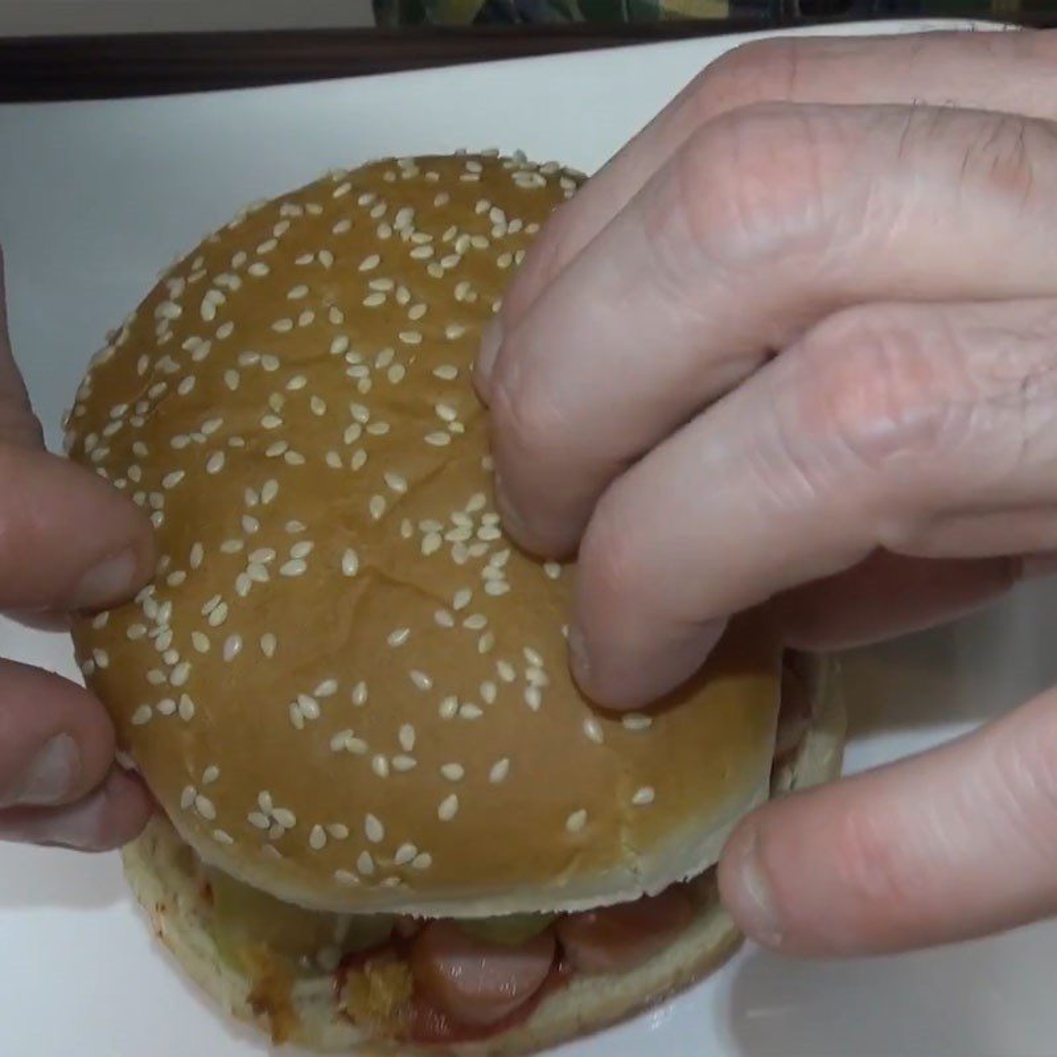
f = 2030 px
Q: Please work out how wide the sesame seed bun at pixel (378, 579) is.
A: 4.1 inches.
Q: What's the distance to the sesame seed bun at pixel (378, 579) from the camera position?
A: 11.2 inches.
